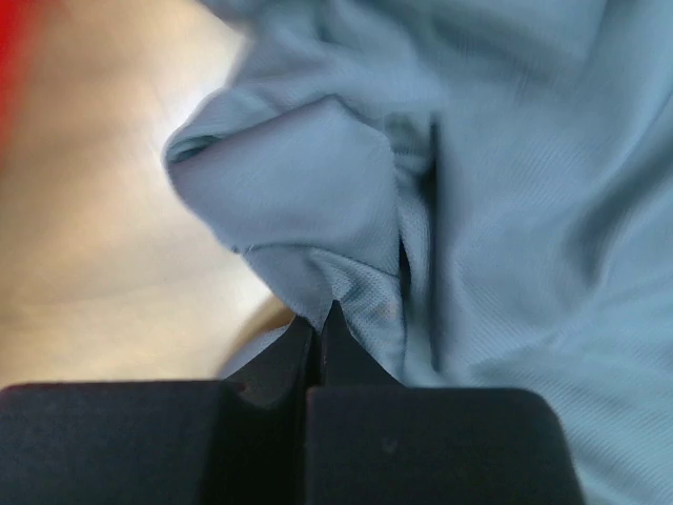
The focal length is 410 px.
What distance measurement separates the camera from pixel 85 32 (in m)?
0.14

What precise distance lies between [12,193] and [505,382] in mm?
209

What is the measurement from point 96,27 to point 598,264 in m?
0.19

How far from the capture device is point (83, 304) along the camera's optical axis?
0.584 ft

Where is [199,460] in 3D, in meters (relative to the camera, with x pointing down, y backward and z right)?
(0.015, -0.031, -0.011)

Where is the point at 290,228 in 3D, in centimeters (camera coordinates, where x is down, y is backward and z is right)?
(-0.9, -13.6, -1.6)

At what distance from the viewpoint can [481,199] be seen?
136 mm

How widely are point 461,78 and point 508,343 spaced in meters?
0.09

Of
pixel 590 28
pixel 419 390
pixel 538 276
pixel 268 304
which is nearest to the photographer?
pixel 419 390

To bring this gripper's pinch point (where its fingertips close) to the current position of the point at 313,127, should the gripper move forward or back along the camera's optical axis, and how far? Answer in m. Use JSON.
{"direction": "back", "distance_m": 0.020}

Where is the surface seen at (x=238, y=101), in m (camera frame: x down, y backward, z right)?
(-0.050, -0.131, -0.032)

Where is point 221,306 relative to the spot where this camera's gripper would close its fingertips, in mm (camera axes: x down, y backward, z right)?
(2, -25, -43)

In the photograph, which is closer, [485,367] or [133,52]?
[133,52]

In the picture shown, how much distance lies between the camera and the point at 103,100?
0.472ft

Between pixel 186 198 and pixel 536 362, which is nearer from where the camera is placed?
pixel 186 198

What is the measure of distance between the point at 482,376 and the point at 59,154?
0.599ft

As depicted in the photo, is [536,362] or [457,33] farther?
[536,362]

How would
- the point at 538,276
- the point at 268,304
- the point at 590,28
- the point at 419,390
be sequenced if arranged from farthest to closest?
1. the point at 268,304
2. the point at 538,276
3. the point at 590,28
4. the point at 419,390

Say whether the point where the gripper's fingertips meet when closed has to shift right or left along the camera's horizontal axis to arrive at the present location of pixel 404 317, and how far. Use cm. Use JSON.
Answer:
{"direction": "right", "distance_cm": 3.1}

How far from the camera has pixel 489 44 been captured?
0.13 m

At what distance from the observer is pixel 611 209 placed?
5.49 inches

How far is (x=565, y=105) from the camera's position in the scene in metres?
0.13

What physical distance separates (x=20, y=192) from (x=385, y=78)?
0.478ft

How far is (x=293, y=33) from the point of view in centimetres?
12.6

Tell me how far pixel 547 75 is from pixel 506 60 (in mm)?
14

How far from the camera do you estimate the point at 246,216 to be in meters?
0.14

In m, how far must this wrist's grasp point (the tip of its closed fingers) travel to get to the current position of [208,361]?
0.07
